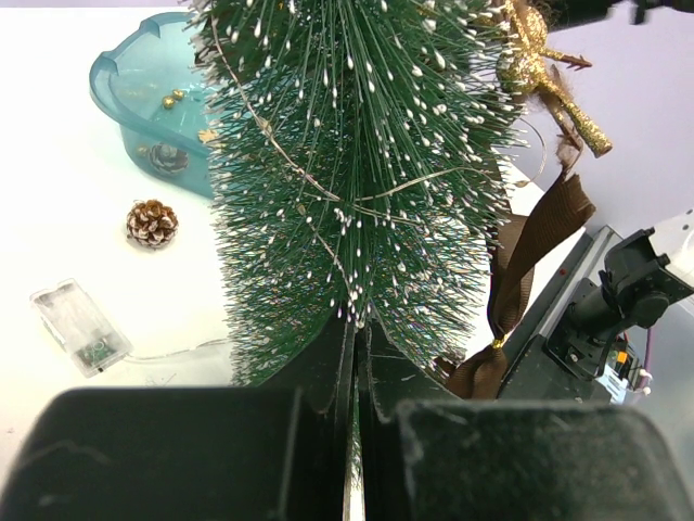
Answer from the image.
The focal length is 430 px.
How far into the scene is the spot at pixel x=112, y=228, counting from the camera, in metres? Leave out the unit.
0.395
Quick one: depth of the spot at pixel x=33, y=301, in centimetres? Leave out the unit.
32.7
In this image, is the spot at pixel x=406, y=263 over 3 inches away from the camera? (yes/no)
yes
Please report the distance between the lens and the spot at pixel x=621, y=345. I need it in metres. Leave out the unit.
0.592
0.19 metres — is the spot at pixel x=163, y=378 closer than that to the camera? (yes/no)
no
